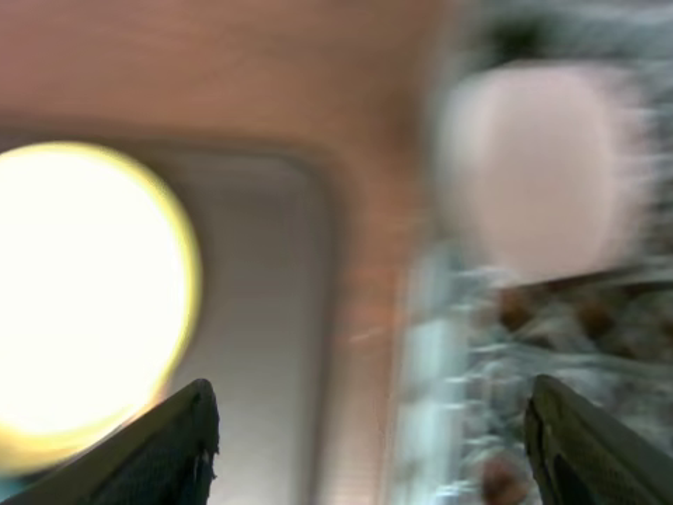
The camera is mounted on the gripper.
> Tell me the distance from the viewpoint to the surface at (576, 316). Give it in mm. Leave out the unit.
279
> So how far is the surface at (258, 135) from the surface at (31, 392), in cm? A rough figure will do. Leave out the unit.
22
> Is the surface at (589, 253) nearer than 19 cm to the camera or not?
No.
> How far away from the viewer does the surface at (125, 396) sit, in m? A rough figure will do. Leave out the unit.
0.30
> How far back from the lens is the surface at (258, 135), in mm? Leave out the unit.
315
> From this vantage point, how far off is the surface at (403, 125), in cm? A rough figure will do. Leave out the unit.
31
